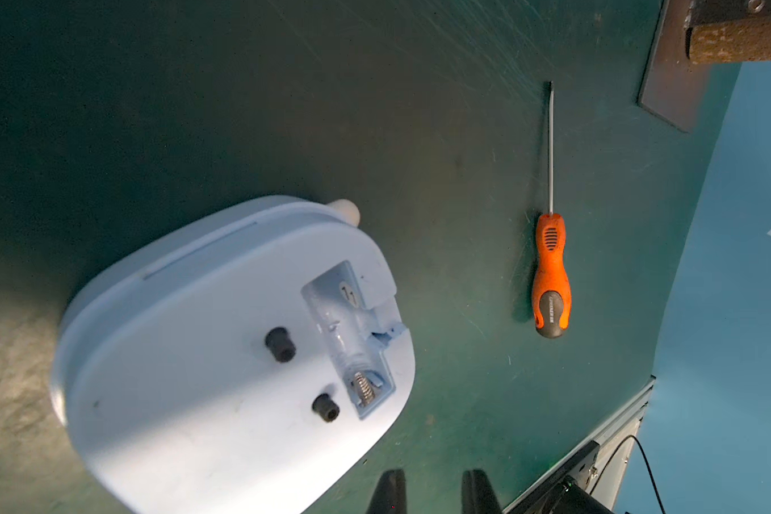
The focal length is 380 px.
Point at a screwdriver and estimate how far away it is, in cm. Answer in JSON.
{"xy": [549, 282], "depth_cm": 25.2}
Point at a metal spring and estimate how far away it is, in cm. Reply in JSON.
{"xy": [360, 381], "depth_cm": 13.6}
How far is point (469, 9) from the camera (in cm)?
16.4
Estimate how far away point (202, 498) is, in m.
0.106
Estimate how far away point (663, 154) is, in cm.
36.3
